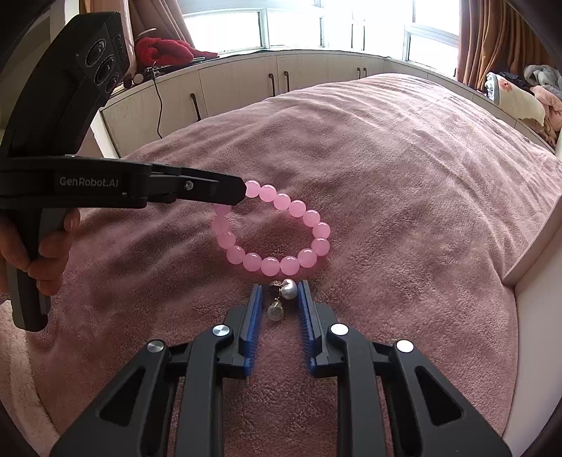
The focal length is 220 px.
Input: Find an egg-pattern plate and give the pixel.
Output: egg-pattern plate not visible
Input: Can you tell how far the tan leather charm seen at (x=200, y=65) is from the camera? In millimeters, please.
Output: tan leather charm not visible
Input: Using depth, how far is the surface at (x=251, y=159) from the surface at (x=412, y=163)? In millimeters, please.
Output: 158
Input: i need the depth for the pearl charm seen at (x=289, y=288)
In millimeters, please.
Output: 115
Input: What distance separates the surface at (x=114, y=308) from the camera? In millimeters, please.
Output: 112
